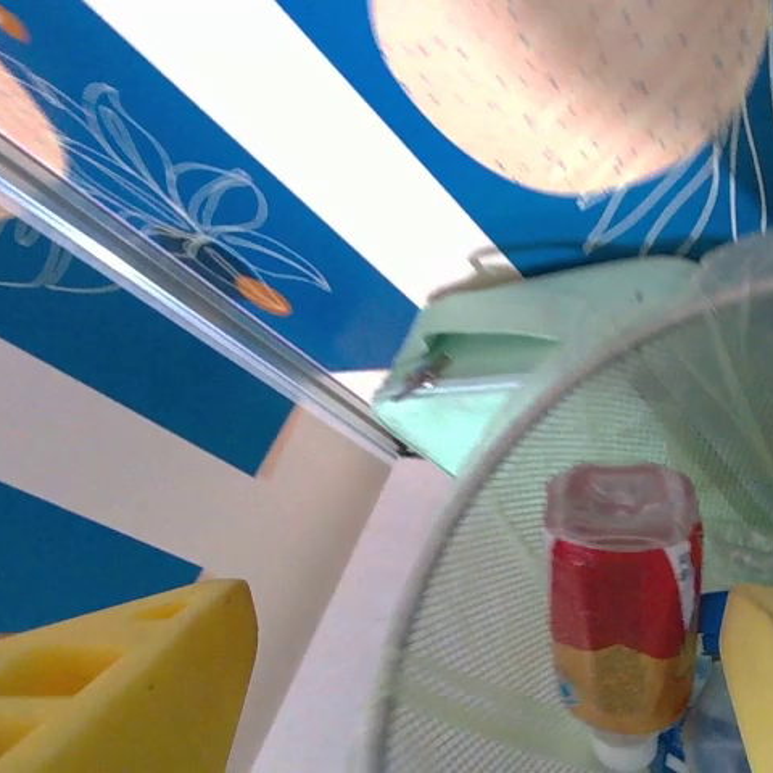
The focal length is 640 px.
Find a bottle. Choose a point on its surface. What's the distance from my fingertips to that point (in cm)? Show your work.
Where the fingertips would meet: pixel (489, 612), depth ≈ 9.4 cm
Bottle: pixel (620, 524), depth ≈ 22.0 cm
Forward = object depth - fingertip depth = 22.0 - 9.4 = 12.6 cm
Right of the fingertips ≈ 4.8 cm
Down from the fingertips ≈ 1.4 cm
Straight-line distance = √(forward² + right² + down²) = √(12.6² + 4.8² + 1.4²) = 13.6 cm
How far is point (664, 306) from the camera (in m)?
0.23
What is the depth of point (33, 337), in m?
0.57
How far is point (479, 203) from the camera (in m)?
0.37
